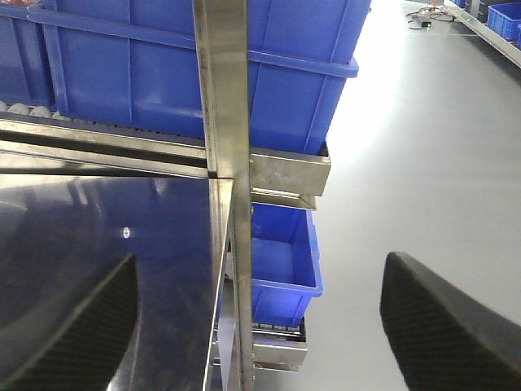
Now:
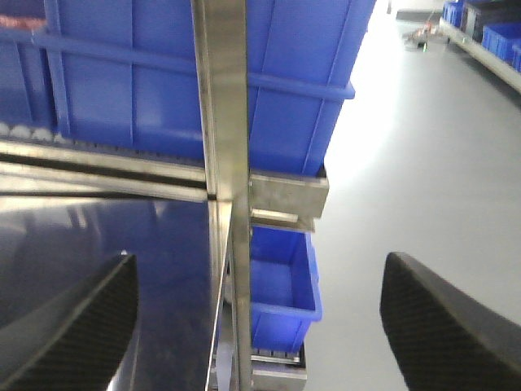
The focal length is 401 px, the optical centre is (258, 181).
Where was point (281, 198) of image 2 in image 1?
[281, 176]
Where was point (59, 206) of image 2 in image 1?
[59, 183]
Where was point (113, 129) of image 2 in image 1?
[112, 107]
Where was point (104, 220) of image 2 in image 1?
[104, 196]
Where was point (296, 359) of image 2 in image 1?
[297, 332]
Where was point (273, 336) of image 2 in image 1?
[274, 312]
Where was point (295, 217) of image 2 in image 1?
[296, 194]
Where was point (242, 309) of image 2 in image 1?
[244, 285]
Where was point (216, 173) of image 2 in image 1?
[217, 151]
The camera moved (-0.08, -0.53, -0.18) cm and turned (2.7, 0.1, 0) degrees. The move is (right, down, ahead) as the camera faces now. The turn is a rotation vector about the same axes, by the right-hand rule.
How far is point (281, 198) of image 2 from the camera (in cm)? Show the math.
Match in image 1: (281, 176)
Lens distortion: small
Corrected for the turn = (281, 176) rotated by (-2.7, -0.1, 0) degrees = (280, 195)
Parallax in y = 195 - 198 = -3 px, too small to triangulate
Depth ≈ 67.7 cm
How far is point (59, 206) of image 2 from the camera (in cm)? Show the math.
Match in image 1: (59, 183)
Lens distortion: small
Corrected for the turn = (59, 183) rotated by (-2.7, -0.1, 0) degrees = (58, 202)
Parallax in y = 202 - 206 = -4 px, too small to triangulate
Depth ≈ 59.2 cm
